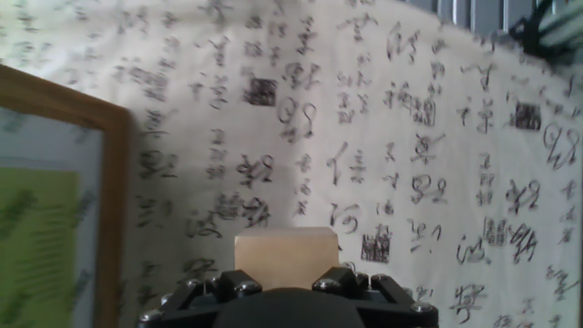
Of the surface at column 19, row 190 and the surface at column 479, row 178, the surface at column 479, row 178 is lower.
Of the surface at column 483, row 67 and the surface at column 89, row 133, the surface at column 89, row 133 is higher.
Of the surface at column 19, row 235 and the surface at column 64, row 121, the surface at column 19, row 235 is higher.
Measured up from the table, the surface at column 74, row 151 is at 0.069 m.
